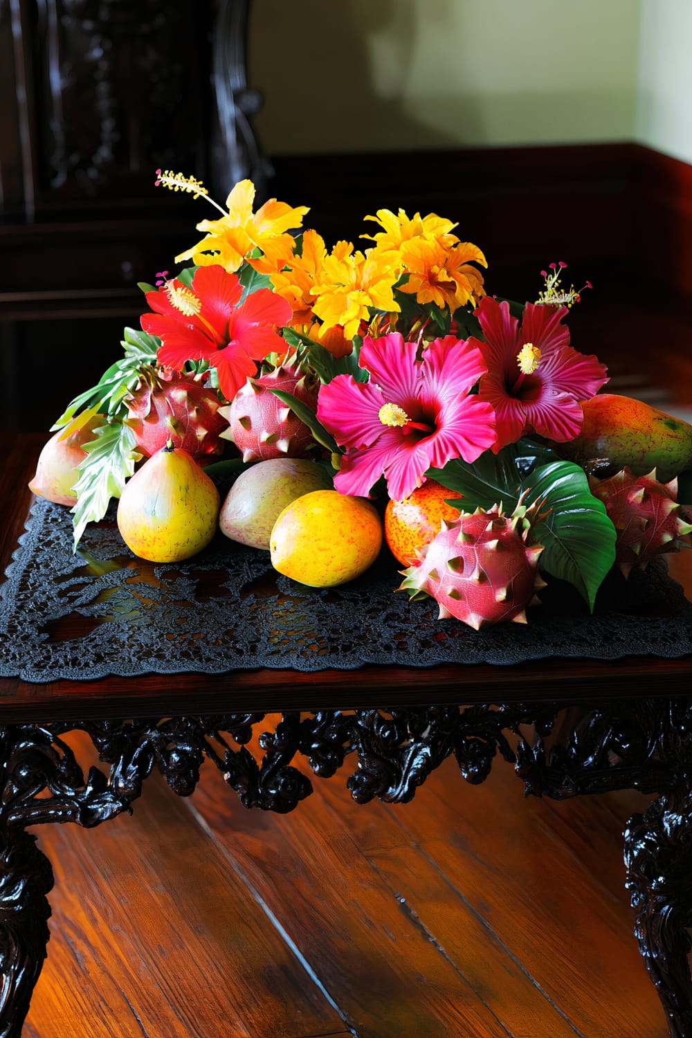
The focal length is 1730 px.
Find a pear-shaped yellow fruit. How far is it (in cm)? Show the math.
Location: (168, 508)
Edges: (155, 562), (183, 450)
Size in the image = √((183 - 155)² + (562 - 450)²) = 115 px
Real size ≈ 9.2 cm
Distance from the camera = focal length · real size / size in the image = 1730 · 9.2 / 115 = 138.4 cm
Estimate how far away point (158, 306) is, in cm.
141.2
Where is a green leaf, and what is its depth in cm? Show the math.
Location: (551, 502)
Edges: (455, 459), (611, 562)
Size in the image = √((611 - 455)² + (562 - 459)²) = 187 px
Real size ≈ 14.5 cm
Distance from the camera = focal length · real size / size in the image = 1730 · 14.5 / 187 = 134.1 cm
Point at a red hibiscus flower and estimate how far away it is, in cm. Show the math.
Location: (216, 325)
Edges: (144, 313), (284, 340)
Size in the image = √((284 - 144)² + (340 - 313)²) = 143 px
Real size ≈ 11.4 cm
Distance from the camera = focal length · real size / size in the image = 1730 · 11.4 / 143 = 137.9 cm
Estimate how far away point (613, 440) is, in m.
1.458
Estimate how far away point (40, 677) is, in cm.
126.6
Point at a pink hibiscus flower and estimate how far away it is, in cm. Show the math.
Location: (407, 413)
Edges: (334, 477), (484, 365)
Size in the image = √((484 - 334)² + (477 - 365)²) = 187 px
Real size ≈ 14.5 cm
Distance from the camera = focal length · real size / size in the image = 1730 · 14.5 / 187 = 134.1 cm
